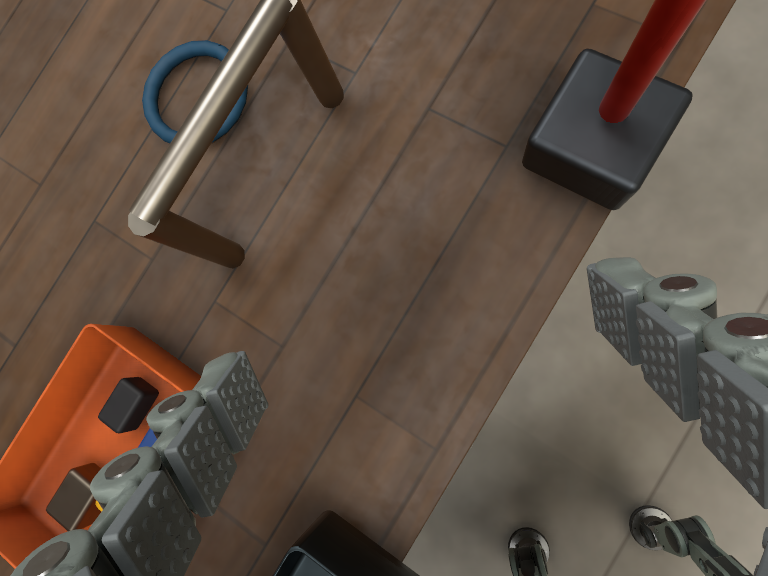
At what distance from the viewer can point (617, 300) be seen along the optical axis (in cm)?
12.1

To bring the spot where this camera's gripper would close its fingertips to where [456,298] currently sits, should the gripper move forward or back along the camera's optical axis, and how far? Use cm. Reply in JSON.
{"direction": "forward", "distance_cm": 30.1}

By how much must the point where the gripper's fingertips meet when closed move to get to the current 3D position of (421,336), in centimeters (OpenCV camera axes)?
(2.6, 2.9, 30.2)

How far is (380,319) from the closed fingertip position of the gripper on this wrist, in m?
0.312

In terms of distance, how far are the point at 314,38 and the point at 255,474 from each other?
16.01 inches

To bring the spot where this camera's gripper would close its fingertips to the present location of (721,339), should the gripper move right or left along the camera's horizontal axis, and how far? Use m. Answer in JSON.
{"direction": "right", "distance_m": 0.054}

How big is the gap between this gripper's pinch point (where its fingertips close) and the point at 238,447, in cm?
6.2

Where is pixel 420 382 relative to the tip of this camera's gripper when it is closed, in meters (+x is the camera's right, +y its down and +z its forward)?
(0.024, 0.072, 0.296)

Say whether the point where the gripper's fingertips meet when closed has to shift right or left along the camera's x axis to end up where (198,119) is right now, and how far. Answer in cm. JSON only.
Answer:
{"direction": "left", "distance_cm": 14.9}

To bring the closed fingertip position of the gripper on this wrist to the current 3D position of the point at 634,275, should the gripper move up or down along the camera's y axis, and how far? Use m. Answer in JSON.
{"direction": "up", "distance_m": 0.021}

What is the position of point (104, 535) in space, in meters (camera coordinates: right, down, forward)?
(-0.054, 0.047, 0.090)

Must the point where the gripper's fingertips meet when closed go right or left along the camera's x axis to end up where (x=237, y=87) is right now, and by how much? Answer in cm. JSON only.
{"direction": "left", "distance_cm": 12.2}

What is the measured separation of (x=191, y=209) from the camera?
513 mm

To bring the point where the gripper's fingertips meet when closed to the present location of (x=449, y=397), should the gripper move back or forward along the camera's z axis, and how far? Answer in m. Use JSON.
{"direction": "forward", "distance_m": 0.290}

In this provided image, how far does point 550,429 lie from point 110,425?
3.223 feet

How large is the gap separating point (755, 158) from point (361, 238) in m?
1.177

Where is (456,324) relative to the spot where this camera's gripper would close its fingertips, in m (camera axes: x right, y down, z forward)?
(0.059, 0.017, 0.298)

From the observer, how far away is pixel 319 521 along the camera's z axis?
409 mm

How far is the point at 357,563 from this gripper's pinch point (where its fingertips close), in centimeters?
30.9

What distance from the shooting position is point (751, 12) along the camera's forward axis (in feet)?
3.921
